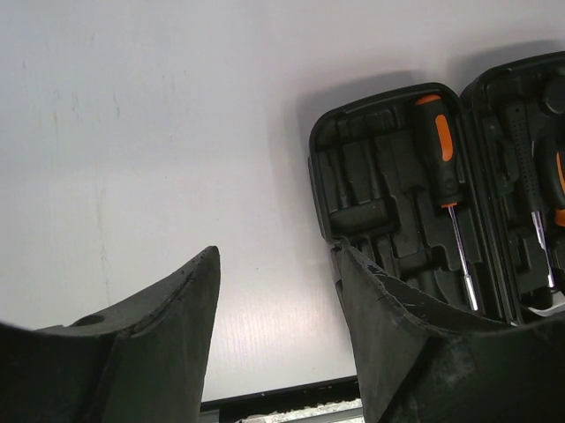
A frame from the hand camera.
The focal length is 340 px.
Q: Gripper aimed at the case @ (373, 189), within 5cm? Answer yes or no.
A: No.
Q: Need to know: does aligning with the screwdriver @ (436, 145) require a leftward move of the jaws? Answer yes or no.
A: No.
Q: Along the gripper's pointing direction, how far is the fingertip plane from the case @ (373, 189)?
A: 0.123m.
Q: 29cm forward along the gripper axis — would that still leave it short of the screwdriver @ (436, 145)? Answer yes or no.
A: No.
